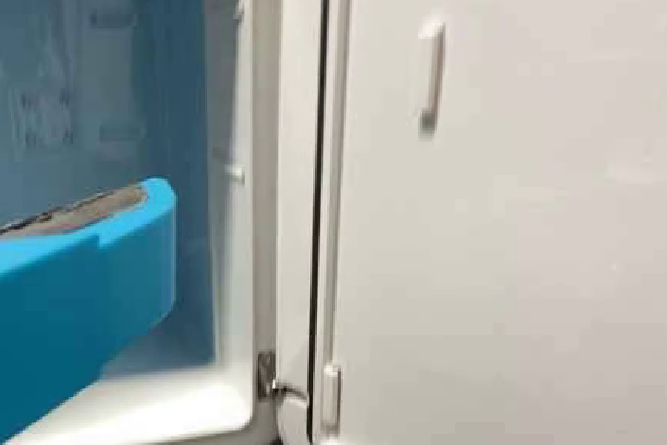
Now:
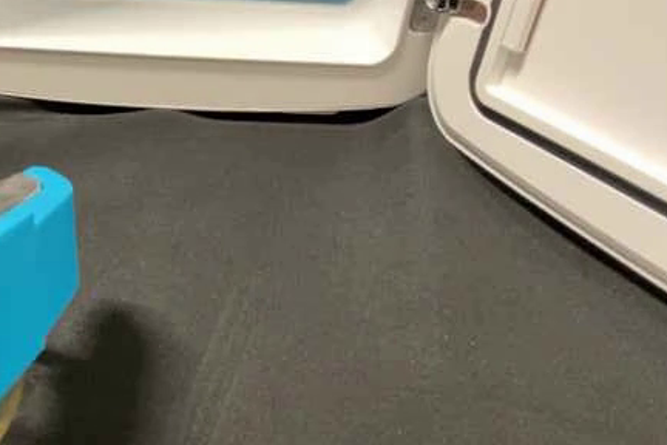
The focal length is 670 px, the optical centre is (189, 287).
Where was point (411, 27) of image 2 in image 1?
[259, 398]
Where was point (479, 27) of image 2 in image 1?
[304, 406]
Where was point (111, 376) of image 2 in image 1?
out of view
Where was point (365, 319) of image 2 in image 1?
out of view
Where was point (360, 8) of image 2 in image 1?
[218, 371]
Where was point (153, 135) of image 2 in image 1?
out of view
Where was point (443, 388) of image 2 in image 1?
out of view
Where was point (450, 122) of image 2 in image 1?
out of view
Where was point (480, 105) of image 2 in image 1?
out of view
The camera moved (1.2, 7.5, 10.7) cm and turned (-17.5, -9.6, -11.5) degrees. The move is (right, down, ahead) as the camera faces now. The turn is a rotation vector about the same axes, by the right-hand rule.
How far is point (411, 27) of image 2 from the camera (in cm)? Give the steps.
In image 1: (259, 398)
Lens distortion: small
Corrected for the turn = (259, 398) rotated by (17.5, 9.6, 11.5) degrees = (371, 217)
Parallax in y = 217 - 27 = 190 px
Pixels from centre = 217 - 287 = -70 px
Depth = (focal length * move down - pixels from centre * move ahead) / parallax = (670 * 7.5 - (-70) * 10.7) / 190 = (5025 - (-749)) / 190 = 5774 / 190 = 30.4 cm
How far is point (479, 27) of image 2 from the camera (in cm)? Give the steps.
In image 1: (304, 406)
Lens distortion: small
Corrected for the turn = (304, 406) rotated by (17.5, 9.6, 11.5) degrees = (415, 234)
Parallax in y = 234 - 27 = 207 px
Pixels from centre = 234 - 287 = -53 px
Depth = (focal length * move down - pixels from centre * move ahead) / parallax = (670 * 7.5 - (-53) * 10.7) / 207 = (5025 - (-567.1)) / 207 = 5592.1 / 207 = 27.0 cm
